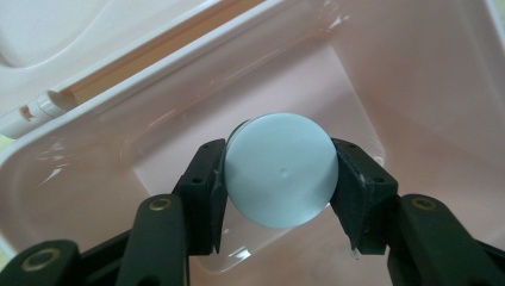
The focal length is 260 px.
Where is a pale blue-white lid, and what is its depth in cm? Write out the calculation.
Pixel: (280, 169)
Edges: (281, 113), (281, 228)
Apparent size = 228 - 113 = 115 px
True size ≈ 4.0 cm
Distance = focal length · true size / apparent size = 260 · 4.0 / 115 = 9.0 cm
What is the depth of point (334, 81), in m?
0.23
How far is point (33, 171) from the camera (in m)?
0.10
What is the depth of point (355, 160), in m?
0.09
